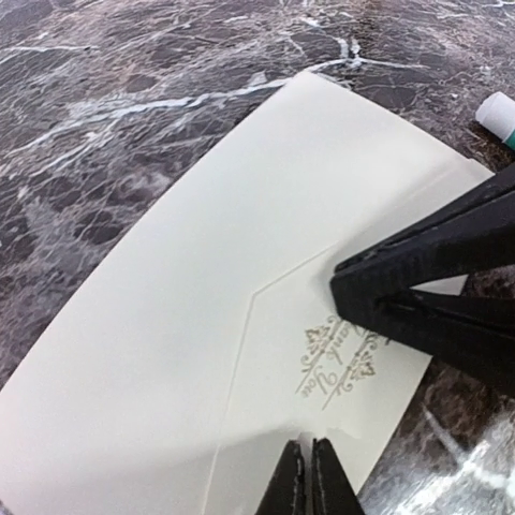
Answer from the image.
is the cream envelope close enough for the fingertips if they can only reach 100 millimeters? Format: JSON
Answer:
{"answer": true}
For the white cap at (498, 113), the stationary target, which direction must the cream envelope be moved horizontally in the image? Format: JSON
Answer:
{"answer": "right"}
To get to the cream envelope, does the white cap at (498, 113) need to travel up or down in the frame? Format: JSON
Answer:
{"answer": "down"}
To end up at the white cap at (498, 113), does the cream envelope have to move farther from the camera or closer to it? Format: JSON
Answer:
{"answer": "farther"}
